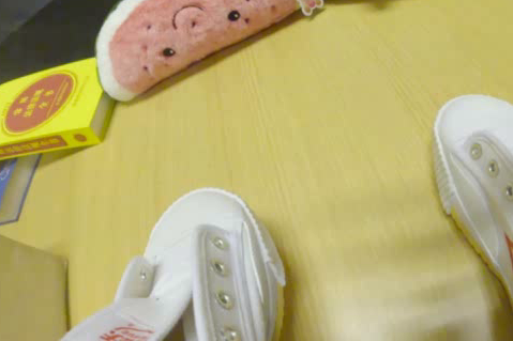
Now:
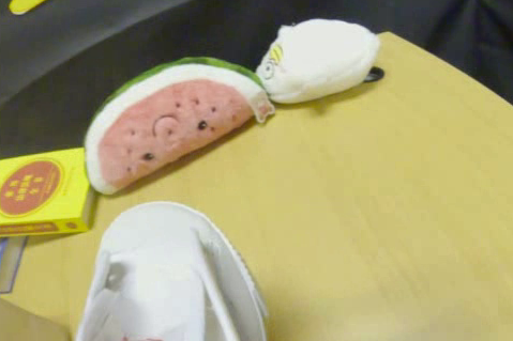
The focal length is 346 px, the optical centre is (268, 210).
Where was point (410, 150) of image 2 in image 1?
[494, 51]
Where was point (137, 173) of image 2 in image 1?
[156, 73]
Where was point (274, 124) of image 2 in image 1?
[323, 18]
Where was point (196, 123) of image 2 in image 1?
[226, 13]
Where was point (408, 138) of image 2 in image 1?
[490, 39]
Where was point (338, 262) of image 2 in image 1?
[408, 178]
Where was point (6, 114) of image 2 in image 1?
[25, 39]
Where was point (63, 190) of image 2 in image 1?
[74, 101]
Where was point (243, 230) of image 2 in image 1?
[279, 133]
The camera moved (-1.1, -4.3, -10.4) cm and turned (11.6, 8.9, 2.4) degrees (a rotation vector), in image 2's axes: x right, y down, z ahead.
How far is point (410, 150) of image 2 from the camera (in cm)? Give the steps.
In image 1: (494, 51)
Lens distortion: too large to triangulate
Depth by eye ≈ 42.2 cm
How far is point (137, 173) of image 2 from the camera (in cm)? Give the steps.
In image 1: (156, 73)
Lens distortion: too large to triangulate
Depth by eye ≈ 49.3 cm
